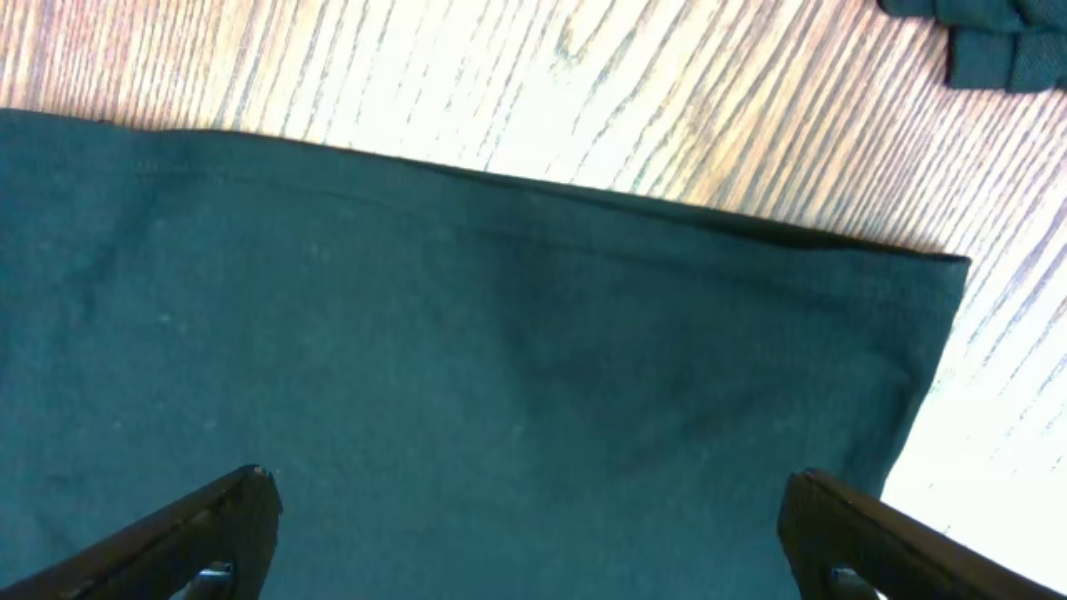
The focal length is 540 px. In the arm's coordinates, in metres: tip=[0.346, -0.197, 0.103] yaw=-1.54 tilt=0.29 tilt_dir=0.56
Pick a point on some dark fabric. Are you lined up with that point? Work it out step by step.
Dark fabric: at (530, 369)
Where the gripper would land: (575, 340)
Error right in the picture ≈ -0.016 m
Error up in the picture ≈ -0.012 m
Picture right, in the arm's axes = (cos(yaw), sin(yaw)) = (cos(-1.54), sin(-1.54)) = (0.031, -1.000)
Picture up, in the arm's axes = (-sin(yaw), cos(yaw)) = (1.000, 0.031)
Move = error right * picture right + error up * picture up = -0.016 * (0.031, -1.000) + (-0.012) * (1.000, 0.031) = (-0.012, 0.016) m
Target = tip + move = (0.346, -0.197) + (-0.012, 0.016) = (0.334, -0.181) m
Distance to move = sqrt((-0.012)^2 + 0.016^2) = 0.02000 m
Lined up (within 0.02 m)? 0.02000 >= 0.02, so no
